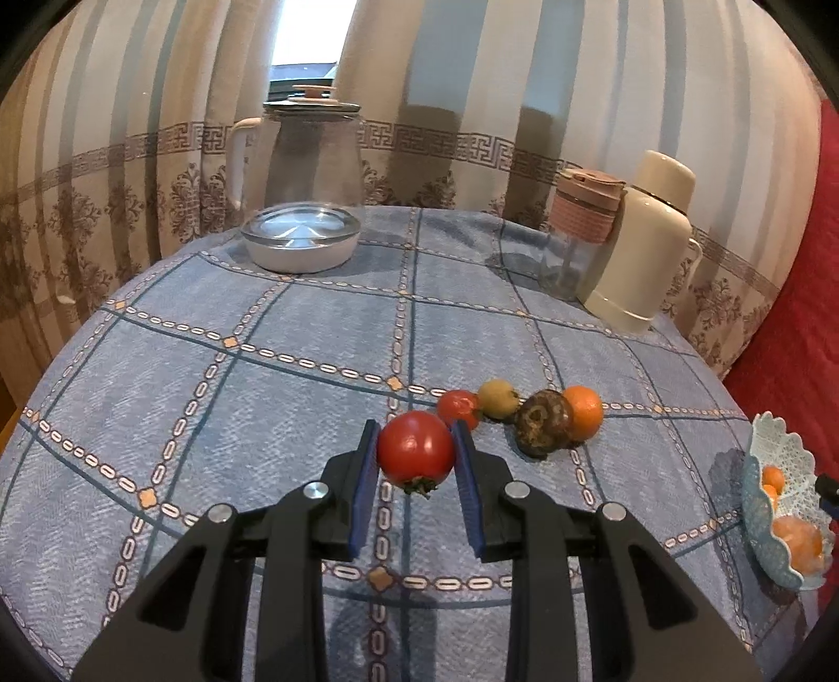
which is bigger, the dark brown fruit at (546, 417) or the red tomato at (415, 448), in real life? dark brown fruit
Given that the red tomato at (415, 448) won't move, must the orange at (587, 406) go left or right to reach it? left
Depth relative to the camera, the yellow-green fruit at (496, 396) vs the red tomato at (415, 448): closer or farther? farther
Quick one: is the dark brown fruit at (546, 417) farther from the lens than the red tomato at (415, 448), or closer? farther
